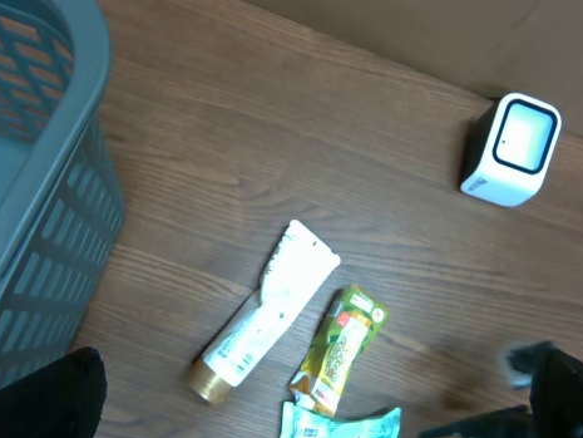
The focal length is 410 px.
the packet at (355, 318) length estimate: 136 millimeters
